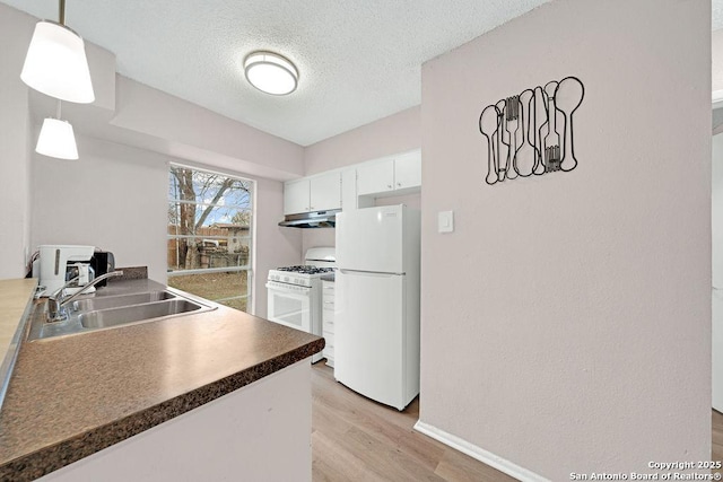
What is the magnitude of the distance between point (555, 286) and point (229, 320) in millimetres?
1463

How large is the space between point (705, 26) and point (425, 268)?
152cm

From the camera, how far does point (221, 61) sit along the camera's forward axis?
6.08ft

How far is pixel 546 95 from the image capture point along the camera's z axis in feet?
4.54

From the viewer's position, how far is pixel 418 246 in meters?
2.16

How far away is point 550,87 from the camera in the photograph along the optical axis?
4.51 ft

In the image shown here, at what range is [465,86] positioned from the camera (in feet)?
5.43

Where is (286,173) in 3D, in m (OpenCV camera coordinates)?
(-0.89, -0.80, 3.27)

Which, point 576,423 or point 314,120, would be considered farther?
point 314,120

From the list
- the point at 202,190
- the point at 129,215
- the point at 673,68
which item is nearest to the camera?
the point at 673,68

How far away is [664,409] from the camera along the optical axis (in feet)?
3.61

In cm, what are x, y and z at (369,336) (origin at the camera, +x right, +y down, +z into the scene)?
(6, 73, 212)

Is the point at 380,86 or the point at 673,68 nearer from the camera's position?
the point at 673,68

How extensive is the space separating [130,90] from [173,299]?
1.66 metres

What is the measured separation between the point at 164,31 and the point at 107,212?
61.0 inches

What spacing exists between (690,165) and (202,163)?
349 cm

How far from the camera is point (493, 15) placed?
146 cm

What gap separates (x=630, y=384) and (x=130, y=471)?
5.56 ft

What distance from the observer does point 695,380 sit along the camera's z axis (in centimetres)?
105

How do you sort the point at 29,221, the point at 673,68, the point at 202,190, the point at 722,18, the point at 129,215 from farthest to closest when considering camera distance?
the point at 202,190 > the point at 129,215 > the point at 29,221 > the point at 722,18 > the point at 673,68

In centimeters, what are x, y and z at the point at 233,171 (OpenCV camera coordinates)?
(-146, -80, 316)

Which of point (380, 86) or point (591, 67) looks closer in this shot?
point (591, 67)

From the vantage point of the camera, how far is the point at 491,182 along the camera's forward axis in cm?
154
